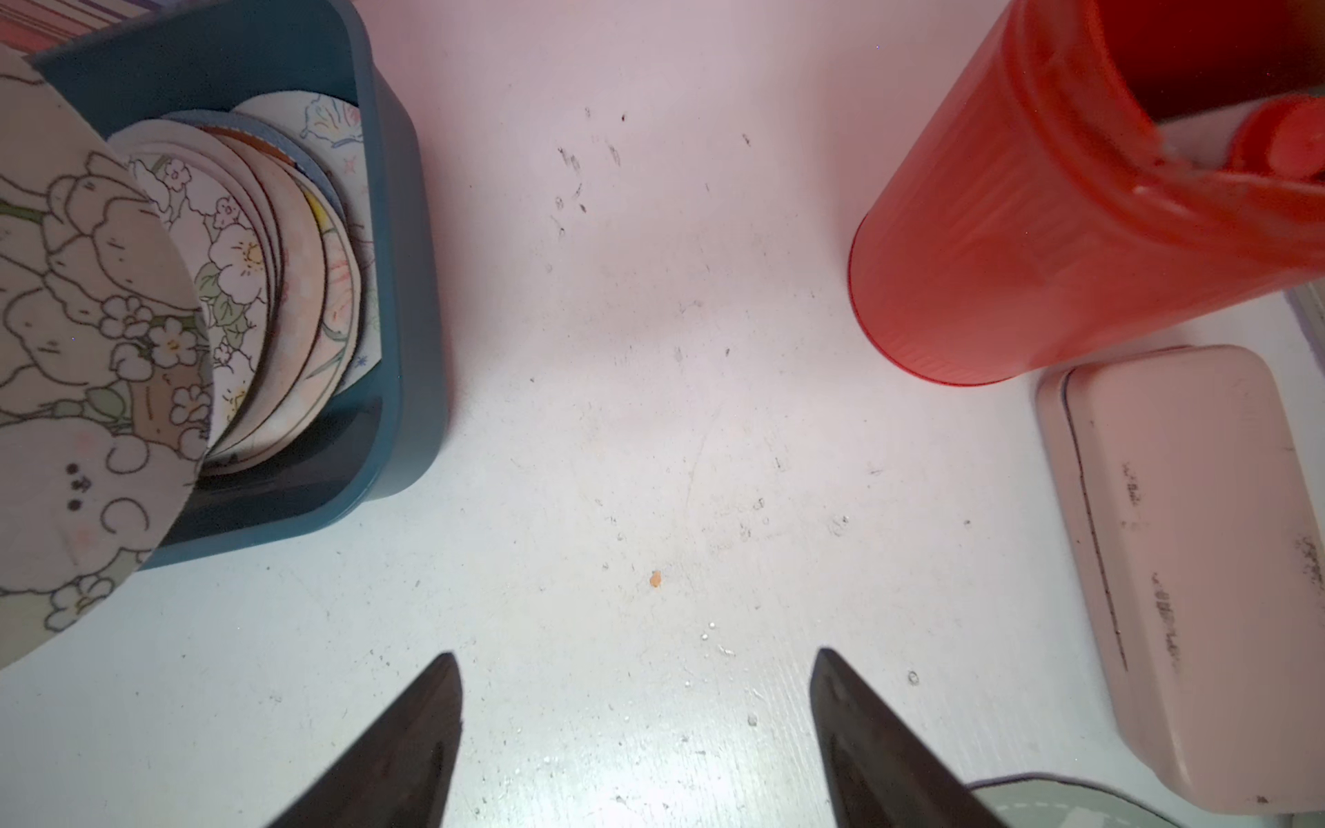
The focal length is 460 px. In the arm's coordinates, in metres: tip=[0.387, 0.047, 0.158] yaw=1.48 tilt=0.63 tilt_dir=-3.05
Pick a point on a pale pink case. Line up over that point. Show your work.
Pale pink case: at (1189, 515)
Going straight down, the gripper lands at: (680, 565)
Error right in the image ≈ 0.206 m
Error up in the image ≈ 0.028 m
Image right, in the arm's axes = (cos(yaw), sin(yaw)) = (cos(1.48), sin(1.48)) = (0.091, 0.996)
Image up, in the arm's axes = (-sin(yaw), cos(yaw)) = (-0.996, 0.091)
Move = error right · image right + error up · image up = 0.206 · (0.091, 0.996) + 0.028 · (-0.996, 0.091) = (-0.009, 0.208) m
New position = tip + move = (0.387, 0.047) + (-0.009, 0.208) = (0.378, 0.255) m
Length of the move = √((-0.009)² + 0.208²) = 0.208 m
Lined up before the move (within 0.02 m)? 0.208 ≥ 0.02, so no
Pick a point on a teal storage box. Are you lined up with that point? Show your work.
Teal storage box: at (200, 56)
Going straight down, the gripper lands at: (680, 565)
Error right in the image ≈ -0.253 m
Error up in the image ≈ 0.248 m
Image right, in the arm's axes = (cos(yaw), sin(yaw)) = (cos(1.48), sin(1.48)) = (0.091, 0.996)
Image up, in the arm's axes = (-sin(yaw), cos(yaw)) = (-0.996, 0.091)
Move = error right · image right + error up · image up = -0.253 · (0.091, 0.996) + 0.248 · (-0.996, 0.091) = (-0.270, -0.229) m
New position = tip + move = (0.387, 0.047) + (-0.270, -0.229) = (0.117, -0.182) m
Length of the move = √((-0.270)² + (-0.229)²) = 0.354 m
Lined up (within 0.02 m)? 0.354 ≥ 0.02, so no
